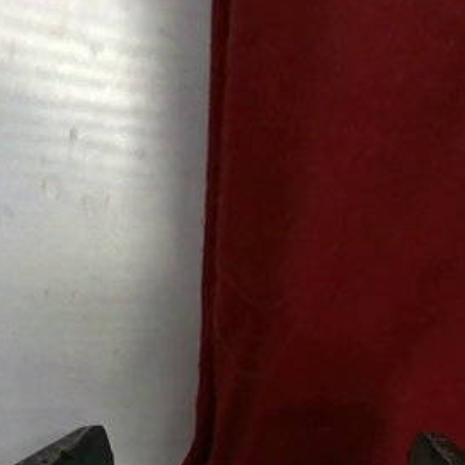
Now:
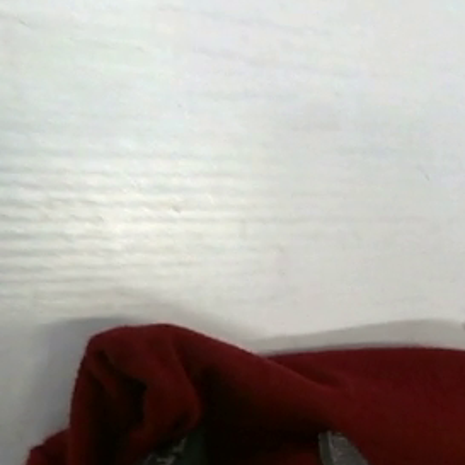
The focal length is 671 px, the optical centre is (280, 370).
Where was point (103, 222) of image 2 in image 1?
out of view
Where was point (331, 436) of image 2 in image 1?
moved
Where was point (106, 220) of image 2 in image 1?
out of view
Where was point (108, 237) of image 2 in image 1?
out of view
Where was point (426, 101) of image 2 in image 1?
out of view
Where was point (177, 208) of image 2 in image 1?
out of view
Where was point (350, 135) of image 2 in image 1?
out of view
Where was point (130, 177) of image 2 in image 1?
out of view
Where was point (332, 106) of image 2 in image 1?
out of view
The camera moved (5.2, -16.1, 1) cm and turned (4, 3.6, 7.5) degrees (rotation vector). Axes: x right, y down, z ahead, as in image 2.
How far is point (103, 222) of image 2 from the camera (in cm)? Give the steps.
Same point in image 1: out of view, so can't triangulate
Depth ≈ 13.8 cm
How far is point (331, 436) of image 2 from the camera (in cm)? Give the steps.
Same point in image 1: it moved, so can't triangulate
Depth ≈ 15.8 cm
